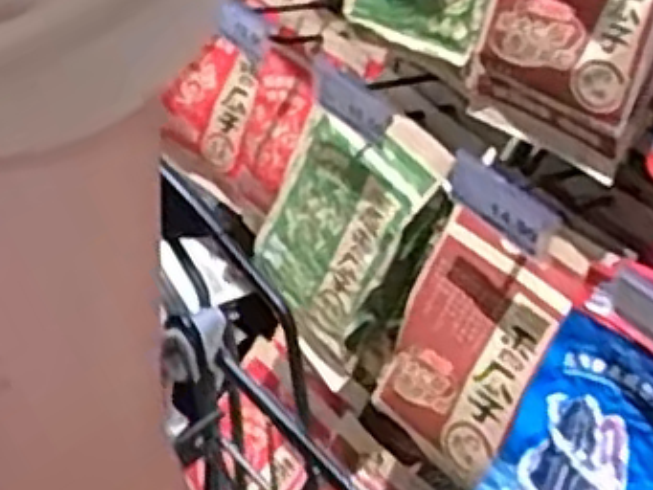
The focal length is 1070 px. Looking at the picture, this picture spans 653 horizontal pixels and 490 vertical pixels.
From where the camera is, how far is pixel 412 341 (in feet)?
3.086

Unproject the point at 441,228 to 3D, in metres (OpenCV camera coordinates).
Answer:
(0.098, -0.014, 0.914)

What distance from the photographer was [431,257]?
922 mm

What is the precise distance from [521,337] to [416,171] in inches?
6.78

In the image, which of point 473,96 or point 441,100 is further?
point 441,100

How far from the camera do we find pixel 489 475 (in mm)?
852

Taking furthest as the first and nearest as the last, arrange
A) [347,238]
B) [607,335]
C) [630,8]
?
1. [347,238]
2. [607,335]
3. [630,8]

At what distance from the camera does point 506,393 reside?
852 millimetres

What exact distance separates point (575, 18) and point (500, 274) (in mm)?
233

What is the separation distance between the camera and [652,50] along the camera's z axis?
706 millimetres

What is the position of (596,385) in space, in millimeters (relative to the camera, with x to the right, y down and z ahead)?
(197, 102, 788)

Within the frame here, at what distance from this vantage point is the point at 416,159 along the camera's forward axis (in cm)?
92.1

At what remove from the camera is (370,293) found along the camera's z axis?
945 mm

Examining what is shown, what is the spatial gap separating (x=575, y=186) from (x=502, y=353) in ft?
0.509

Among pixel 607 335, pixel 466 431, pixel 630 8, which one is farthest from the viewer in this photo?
pixel 466 431

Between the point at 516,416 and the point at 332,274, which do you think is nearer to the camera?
the point at 516,416

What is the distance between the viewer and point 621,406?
0.779 metres

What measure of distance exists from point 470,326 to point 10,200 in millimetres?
716

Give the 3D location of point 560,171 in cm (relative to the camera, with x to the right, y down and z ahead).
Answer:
(19.2, -6.1, 87.6)

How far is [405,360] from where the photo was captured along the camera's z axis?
3.039 ft

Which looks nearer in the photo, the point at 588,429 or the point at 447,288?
the point at 588,429

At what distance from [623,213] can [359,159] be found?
23.1 centimetres
